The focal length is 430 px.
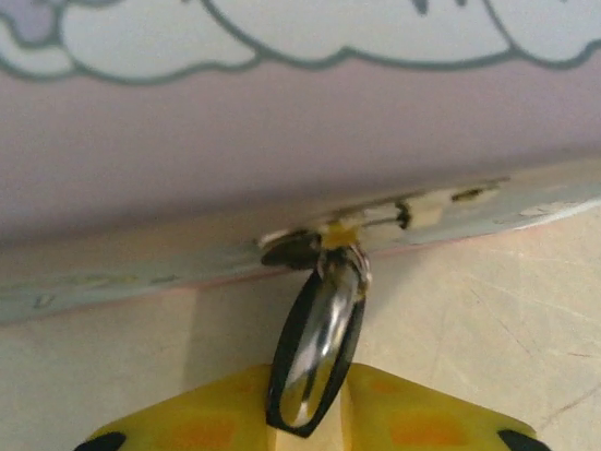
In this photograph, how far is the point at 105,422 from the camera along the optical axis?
0.089m

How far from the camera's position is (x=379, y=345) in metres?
0.104

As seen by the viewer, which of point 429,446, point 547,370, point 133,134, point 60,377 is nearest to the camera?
point 133,134

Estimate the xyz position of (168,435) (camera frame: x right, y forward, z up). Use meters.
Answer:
(-0.020, 0.064, -0.032)

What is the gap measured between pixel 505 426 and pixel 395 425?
0.016 metres

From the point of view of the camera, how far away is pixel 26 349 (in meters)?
0.090

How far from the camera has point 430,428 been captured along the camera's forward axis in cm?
7.0

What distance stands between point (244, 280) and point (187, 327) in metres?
0.017

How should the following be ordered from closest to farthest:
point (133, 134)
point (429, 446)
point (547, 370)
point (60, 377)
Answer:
1. point (133, 134)
2. point (429, 446)
3. point (60, 377)
4. point (547, 370)

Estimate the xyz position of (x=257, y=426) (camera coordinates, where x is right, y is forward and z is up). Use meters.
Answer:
(-0.007, 0.066, -0.031)

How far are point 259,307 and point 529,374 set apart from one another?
7.3 centimetres

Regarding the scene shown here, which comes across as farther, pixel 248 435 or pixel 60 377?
pixel 60 377

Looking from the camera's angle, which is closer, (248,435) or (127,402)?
(248,435)

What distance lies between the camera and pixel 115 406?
9.0 centimetres

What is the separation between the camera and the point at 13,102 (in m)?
0.035

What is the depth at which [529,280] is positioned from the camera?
11.6 centimetres

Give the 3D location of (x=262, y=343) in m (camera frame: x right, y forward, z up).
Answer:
(-0.009, 0.099, -0.027)

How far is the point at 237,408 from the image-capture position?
0.071 m

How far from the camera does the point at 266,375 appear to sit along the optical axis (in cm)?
8.3

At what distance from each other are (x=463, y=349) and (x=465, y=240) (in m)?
0.029

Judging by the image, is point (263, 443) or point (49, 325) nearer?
point (263, 443)

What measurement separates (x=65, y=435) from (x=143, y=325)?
0.026 m
